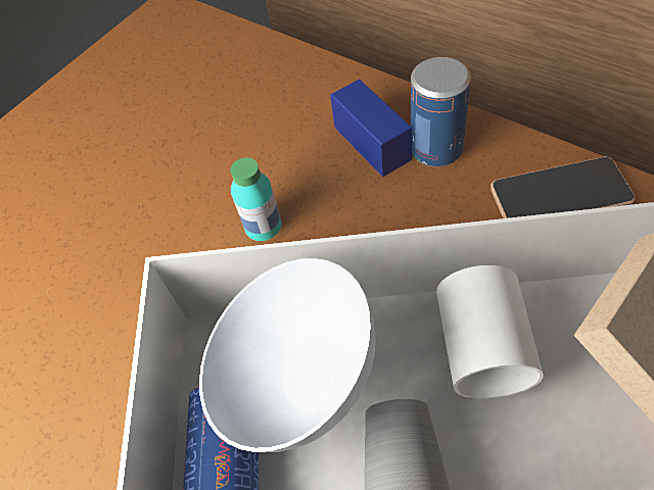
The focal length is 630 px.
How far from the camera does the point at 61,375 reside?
676 mm

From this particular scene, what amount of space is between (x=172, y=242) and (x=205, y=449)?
0.292 m

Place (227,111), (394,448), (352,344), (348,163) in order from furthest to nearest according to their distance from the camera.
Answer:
(227,111) → (348,163) → (352,344) → (394,448)

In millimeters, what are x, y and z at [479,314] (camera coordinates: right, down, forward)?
(135, 62, 556)

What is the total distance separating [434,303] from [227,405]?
9.75 inches

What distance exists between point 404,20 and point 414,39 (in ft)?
0.126

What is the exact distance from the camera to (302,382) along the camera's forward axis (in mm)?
569

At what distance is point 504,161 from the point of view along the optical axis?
774 mm

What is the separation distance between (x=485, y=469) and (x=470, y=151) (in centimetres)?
38.9

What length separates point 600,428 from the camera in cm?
58.3

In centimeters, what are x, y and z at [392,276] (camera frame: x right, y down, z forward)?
(6.8, 3.2, 64.9)

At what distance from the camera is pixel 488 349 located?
537 mm

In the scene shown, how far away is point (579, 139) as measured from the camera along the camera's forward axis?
1.083 metres

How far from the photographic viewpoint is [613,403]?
0.594 metres

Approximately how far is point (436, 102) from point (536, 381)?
313 mm

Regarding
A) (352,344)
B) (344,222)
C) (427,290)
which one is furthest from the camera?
(344,222)

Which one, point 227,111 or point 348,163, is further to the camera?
point 227,111

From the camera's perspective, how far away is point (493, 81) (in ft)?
3.618

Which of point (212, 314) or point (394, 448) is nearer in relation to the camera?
point (394, 448)

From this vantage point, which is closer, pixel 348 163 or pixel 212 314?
pixel 212 314

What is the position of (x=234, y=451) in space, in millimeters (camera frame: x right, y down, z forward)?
(-80, 180, 546)

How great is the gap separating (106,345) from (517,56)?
30.59 inches

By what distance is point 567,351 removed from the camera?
627mm
